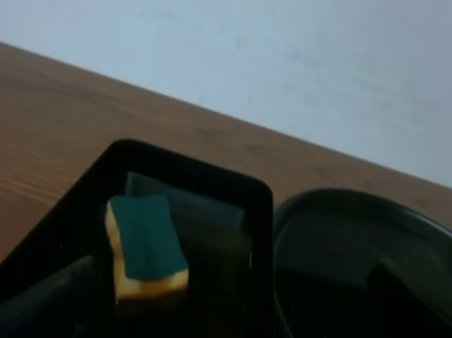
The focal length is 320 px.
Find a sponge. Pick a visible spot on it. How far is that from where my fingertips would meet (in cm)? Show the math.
Where the fingertips would meet: at (232, 274), depth ≈ 9.5 cm
Sponge: at (150, 272), depth ≈ 24.3 cm
Ahead = object depth - fingertip depth = 24.3 - 9.5 = 14.8 cm
Right of the fingertips ≈ -6.4 cm
Down from the fingertips ≈ 5.1 cm
Straight-line distance = √(ahead² + right² + down²) = √(14.8² + (-6.4)² + 5.1²) = 16.9 cm
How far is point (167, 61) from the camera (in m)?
0.59
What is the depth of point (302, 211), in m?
0.42
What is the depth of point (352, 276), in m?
0.35
